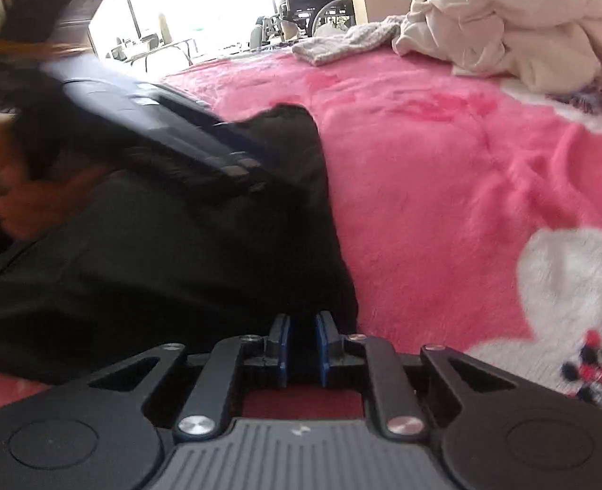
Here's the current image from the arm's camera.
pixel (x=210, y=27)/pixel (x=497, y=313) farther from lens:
Pixel (x=210, y=27).
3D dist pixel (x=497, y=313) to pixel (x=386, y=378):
11.5 centimetres.
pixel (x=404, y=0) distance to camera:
129.4 centimetres.
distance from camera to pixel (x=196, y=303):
17.5 centimetres.
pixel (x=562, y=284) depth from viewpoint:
15.5 centimetres.
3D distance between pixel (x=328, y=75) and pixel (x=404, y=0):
125.0 centimetres.
